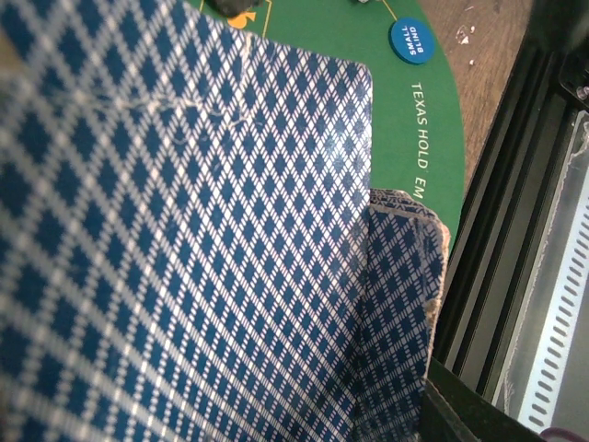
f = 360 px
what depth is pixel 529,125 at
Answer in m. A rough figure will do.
0.38
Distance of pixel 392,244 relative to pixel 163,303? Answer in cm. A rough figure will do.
4
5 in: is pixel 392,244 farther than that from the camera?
no
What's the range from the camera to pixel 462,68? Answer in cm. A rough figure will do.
37
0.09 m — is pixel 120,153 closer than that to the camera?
yes
